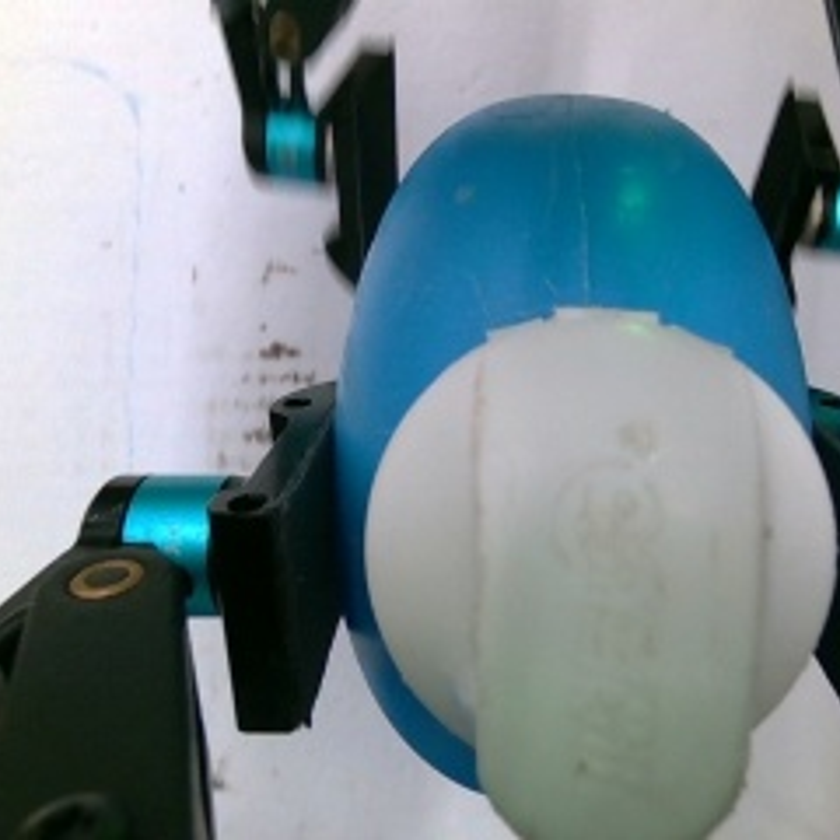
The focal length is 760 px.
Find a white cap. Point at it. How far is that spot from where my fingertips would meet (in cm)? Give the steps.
Where the fingertips would meet: pixel (558, 433), depth ~ 11.2 cm
White cap: pixel (600, 519), depth ~ 5.4 cm
Ahead = object depth - fingertip depth = 5.4 - 11.2 = -5.8 cm
Right of the fingertips ~ -0.2 cm
Down from the fingertips ~ 0.5 cm
Total distance = sqrt(ahead**2 + right**2 + down**2) = sqrt((-5.8)**2 + (-0.2)**2 + 0.5**2) = 5.8 cm
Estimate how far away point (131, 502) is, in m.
0.08
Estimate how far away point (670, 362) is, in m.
0.06
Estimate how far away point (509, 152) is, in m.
0.09
